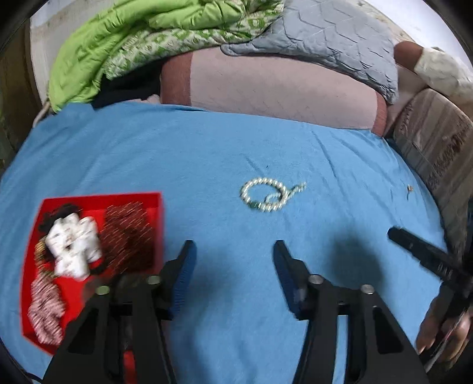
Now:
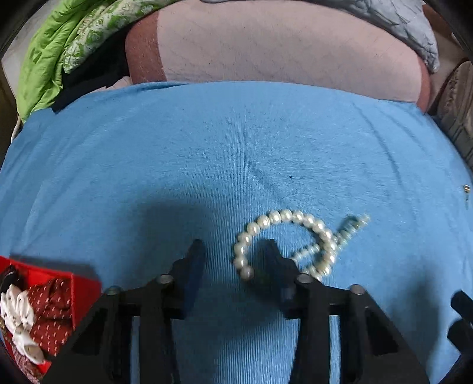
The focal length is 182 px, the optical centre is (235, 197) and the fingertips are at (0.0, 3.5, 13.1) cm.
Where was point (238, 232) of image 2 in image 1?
[242, 185]
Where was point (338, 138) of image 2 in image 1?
[297, 150]
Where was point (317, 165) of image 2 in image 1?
[282, 162]
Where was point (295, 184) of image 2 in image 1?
[269, 169]
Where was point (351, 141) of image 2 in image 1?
[305, 152]
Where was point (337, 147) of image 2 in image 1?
[296, 154]
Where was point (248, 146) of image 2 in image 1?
[246, 151]
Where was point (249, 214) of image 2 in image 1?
[247, 179]
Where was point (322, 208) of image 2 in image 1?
[282, 179]
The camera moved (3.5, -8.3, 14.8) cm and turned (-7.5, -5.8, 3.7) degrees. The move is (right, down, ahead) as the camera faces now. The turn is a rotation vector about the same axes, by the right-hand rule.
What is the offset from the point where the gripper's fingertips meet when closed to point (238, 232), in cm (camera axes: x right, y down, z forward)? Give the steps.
Match in image 1: (242, 185)
Lens distortion: small
With the camera's turn undone = (242, 185) rotated by (7.5, 5.8, -3.7) degrees = (259, 159)
Parallax in y = 159 - 232 = -73 px
Pixels from centre = 159 - 197 = -38 px
Depth = (focal length × move down - pixels from centre × move ahead) / parallax = (182 × (-8.3) - (-38) × 14.8) / (-73) = (-1510.6 - (-562.4)) / (-73) = -948.2 / (-73) = 13.0 cm
Right of the camera = (x - centre x) × depth / focal length = (238 - 235) × 13.0 / 182 = 0.2 cm
Down from the camera = (y - centre y) × depth / focal length = (232 - 197) × 13.0 / 182 = 2.5 cm
From the fingertips = (right, down, depth) - fingertips = (0.2, 2.5, 13.0) - (0.0, 3.5, 13.1) = (0.2, -1.0, -0.1) cm
Would the fingertips close on that exact spot? yes
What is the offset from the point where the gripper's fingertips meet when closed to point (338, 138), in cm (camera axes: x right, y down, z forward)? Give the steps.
Match in image 1: (297, 150)
Lens distortion: too large to triangulate
Estimated depth ≈ 17.9 cm
Right of the camera ≈ 12.0 cm
Down from the camera ≈ -6.8 cm
From the fingertips = (right, down, depth) - fingertips = (12.0, -6.8, 17.9) - (0.0, 3.5, 13.1) = (12.0, -10.3, 4.8) cm
Would the fingertips close on that exact spot? no
